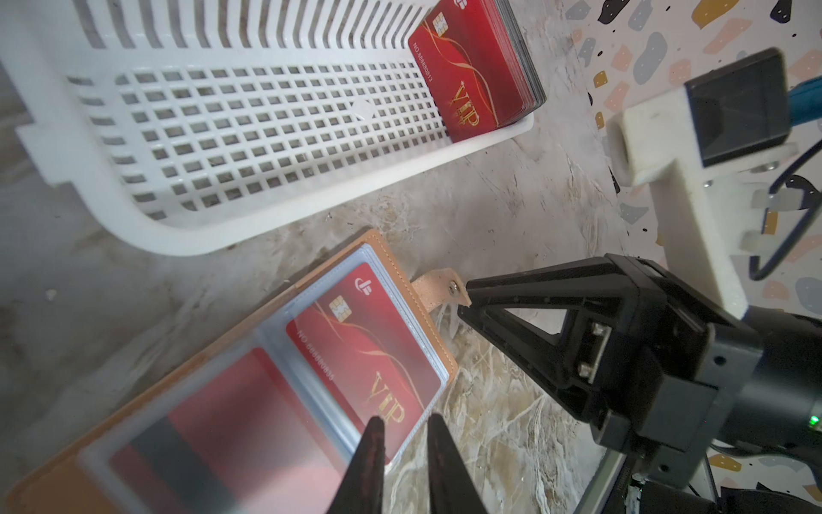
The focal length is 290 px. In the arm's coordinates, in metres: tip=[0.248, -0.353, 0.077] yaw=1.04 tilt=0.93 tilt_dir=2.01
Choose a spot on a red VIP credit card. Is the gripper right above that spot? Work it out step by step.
Red VIP credit card: pixel (352, 336)
Going straight down, the gripper lands at: (341, 406)
Offset right in the image: about 0.005 m
Offset up in the image: about 0.029 m
Image right, in the arm's axes = (cos(yaw), sin(yaw)) = (cos(1.04), sin(1.04)) = (0.506, 0.862)
Image up, in the arm's axes = (-sin(yaw), cos(yaw)) = (-0.862, 0.506)
Move = offset right * image right + offset up * image up = 0.005 * (0.506, 0.862) + 0.029 * (-0.862, 0.506) = (-0.022, 0.019) m
Target = tip + move = (0.248, -0.353) + (-0.022, 0.019) = (0.226, -0.334) m
Length of the move = sqrt((-0.022)^2 + 0.019^2) = 0.029 m
Lined up (within 0.02 m)? 0.029 >= 0.02, so no
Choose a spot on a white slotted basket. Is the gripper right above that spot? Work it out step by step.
White slotted basket: pixel (221, 116)
Going straight down, the gripper lands at: (341, 406)
Offset right in the image: about -0.063 m
Offset up in the image: about 0.121 m
Image right, in the arm's axes = (cos(yaw), sin(yaw)) = (cos(1.04), sin(1.04)) = (0.506, 0.862)
Image up, in the arm's axes = (-sin(yaw), cos(yaw)) = (-0.862, 0.506)
Move = offset right * image right + offset up * image up = -0.063 * (0.506, 0.862) + 0.121 * (-0.862, 0.506) = (-0.136, 0.007) m
Target = tip + move = (0.248, -0.353) + (-0.136, 0.007) = (0.112, -0.346) m
Length of the move = sqrt((-0.136)^2 + 0.007^2) = 0.136 m
Lined up (within 0.02 m)? 0.136 >= 0.02, so no
